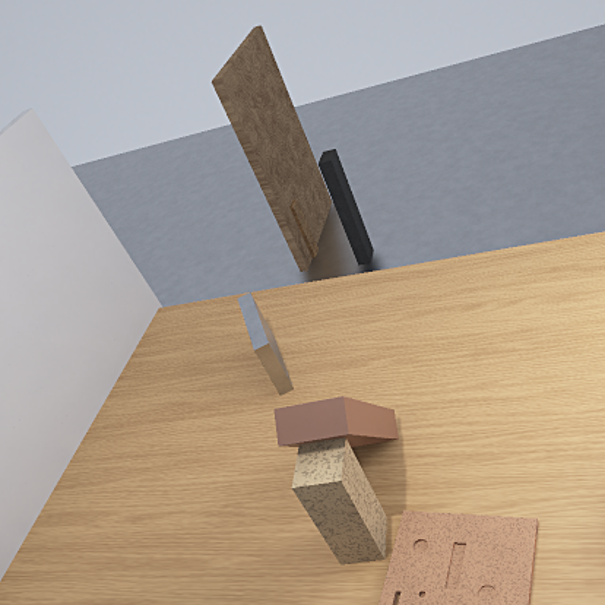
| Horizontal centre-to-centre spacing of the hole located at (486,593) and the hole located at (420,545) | 0.100 m |
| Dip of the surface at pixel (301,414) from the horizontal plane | 38 degrees |
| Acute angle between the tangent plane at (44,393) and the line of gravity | 0 degrees |
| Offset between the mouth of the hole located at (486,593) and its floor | 0.003 m |
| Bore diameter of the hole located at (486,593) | 0.020 m |
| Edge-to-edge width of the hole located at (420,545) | 0.019 m |
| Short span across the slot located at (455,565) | 0.015 m |
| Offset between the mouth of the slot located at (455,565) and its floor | 0.005 m |
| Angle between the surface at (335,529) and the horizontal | 90 degrees |
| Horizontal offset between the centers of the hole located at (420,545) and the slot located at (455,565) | 0.051 m |
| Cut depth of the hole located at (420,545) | 0.005 m |
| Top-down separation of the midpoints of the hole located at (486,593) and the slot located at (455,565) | 0.050 m |
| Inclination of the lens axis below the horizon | 33 degrees |
